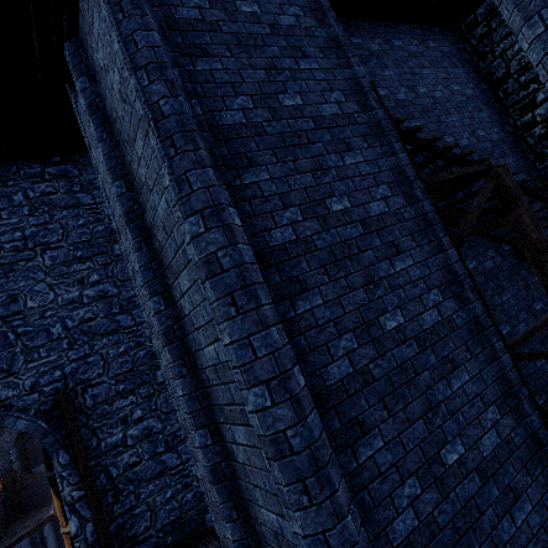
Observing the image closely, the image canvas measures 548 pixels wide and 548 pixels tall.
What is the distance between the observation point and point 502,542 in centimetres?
431

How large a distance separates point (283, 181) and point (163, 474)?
8.14 meters

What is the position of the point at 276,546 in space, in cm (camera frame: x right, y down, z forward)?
(4, 237, 378)

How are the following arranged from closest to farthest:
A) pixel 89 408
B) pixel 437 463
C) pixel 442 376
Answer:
1. pixel 437 463
2. pixel 442 376
3. pixel 89 408

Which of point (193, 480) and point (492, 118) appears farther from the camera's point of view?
point (492, 118)

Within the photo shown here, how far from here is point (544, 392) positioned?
8173 millimetres

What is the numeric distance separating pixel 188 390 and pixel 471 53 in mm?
12645

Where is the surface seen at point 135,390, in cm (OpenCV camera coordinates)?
(-325, 269, 999)

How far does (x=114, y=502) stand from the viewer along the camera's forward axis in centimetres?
928

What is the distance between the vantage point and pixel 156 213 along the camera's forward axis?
13.7 feet

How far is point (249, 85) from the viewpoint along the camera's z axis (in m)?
4.65

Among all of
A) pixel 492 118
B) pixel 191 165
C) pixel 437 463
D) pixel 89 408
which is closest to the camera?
pixel 191 165

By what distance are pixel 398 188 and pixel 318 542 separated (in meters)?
4.01

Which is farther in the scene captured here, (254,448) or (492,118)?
(492,118)

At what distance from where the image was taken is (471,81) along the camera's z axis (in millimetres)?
10787

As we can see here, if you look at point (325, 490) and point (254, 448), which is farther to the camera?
point (254, 448)

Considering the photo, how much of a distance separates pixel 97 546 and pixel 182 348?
6788 millimetres

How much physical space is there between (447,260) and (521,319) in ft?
15.5

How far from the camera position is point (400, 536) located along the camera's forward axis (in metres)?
3.87

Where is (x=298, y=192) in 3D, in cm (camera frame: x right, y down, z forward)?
(30, -96, 450)

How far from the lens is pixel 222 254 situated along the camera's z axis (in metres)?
3.33

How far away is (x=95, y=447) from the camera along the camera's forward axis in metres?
9.39

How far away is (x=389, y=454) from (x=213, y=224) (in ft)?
9.28
